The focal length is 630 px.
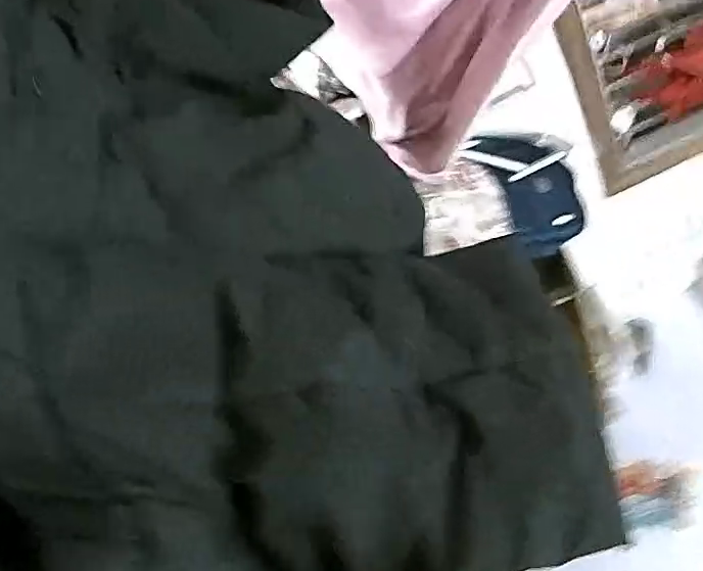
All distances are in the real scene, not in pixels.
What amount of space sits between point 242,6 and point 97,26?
8.0 cm

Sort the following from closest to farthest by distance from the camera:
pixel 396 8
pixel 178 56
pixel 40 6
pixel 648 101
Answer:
1. pixel 40 6
2. pixel 178 56
3. pixel 396 8
4. pixel 648 101

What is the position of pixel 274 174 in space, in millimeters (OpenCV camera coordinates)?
(-37, -57, 318)

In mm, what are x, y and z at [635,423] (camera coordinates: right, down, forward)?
(1169, 484, 2327)

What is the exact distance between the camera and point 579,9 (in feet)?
4.14

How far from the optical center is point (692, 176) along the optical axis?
1.78 metres

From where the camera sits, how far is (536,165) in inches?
55.48

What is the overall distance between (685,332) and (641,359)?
230 millimetres

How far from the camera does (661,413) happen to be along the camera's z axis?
2299 mm

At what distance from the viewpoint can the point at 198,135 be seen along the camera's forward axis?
0.29 m

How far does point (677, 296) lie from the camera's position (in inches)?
93.83

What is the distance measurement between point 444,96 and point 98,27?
93.7 centimetres

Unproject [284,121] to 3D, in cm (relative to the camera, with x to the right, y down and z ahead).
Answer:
(-3.5, -9.6, 35.7)

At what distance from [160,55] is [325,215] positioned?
11.7 centimetres

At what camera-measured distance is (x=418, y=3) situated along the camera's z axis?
39.84 inches

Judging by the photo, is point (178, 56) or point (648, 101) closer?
point (178, 56)

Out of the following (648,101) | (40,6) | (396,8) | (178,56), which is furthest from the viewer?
(648,101)

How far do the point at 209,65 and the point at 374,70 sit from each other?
84.0cm

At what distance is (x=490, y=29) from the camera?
1.03 meters

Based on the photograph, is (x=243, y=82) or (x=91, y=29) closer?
(x=91, y=29)

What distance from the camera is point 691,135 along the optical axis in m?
1.63

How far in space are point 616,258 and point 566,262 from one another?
0.79 meters
